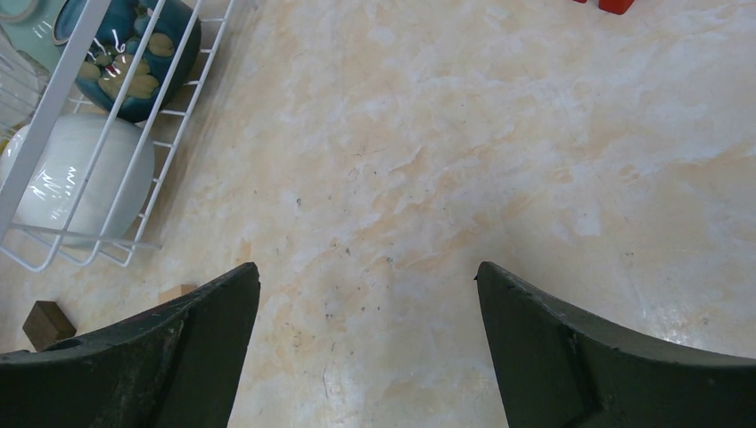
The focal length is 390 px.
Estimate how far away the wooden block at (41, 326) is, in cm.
35.2
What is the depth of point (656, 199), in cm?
17.6
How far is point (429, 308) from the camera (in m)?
0.209
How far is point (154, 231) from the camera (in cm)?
33.5
